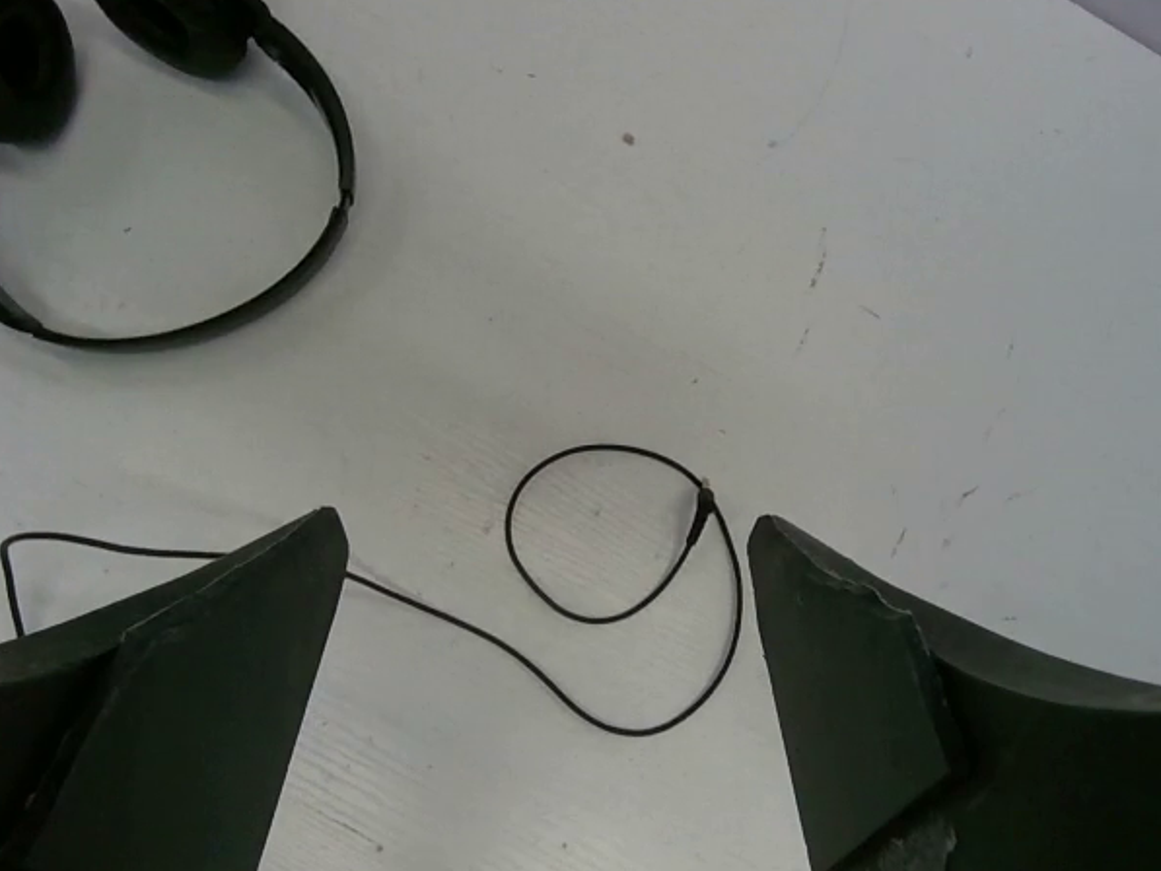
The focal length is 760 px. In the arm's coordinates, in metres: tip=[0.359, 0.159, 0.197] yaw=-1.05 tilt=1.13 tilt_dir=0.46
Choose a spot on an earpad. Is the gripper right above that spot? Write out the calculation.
Earpad: pixel (177, 14)
Where the gripper would land: (505, 588)
Gap right in the image: about -0.144 m
Gap up in the image: about 0.224 m
Image right, in the arm's axes = (cos(yaw), sin(yaw)) = (cos(-1.05), sin(-1.05)) = (0.498, -0.867)
Image up, in the arm's axes = (-sin(yaw), cos(yaw)) = (0.867, 0.498)
Move = gap right * image right + gap up * image up = -0.144 * (0.498, -0.867) + 0.224 * (0.867, 0.498) = (0.122, 0.236) m
Goal = tip + move = (0.359, 0.159) + (0.122, 0.236) = (0.481, 0.395) m
Distance to move = sqrt(0.122^2 + 0.236^2) = 0.266 m
Lined up (within 0.02 m)? 0.266 >= 0.02, so no
